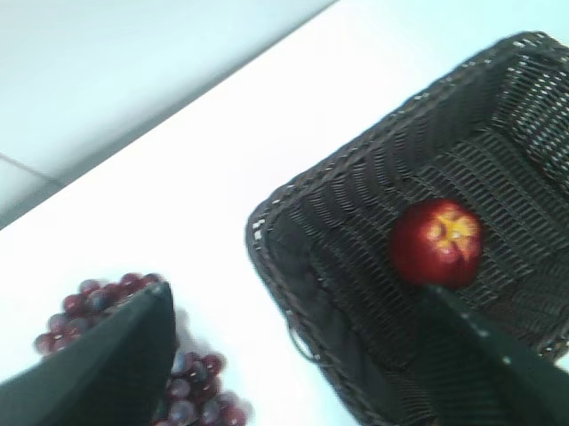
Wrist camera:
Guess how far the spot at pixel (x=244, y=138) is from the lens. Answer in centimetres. Roughly 38.7 cm.
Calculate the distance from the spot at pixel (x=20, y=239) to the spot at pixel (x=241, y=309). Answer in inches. Approximately 7.5 in.
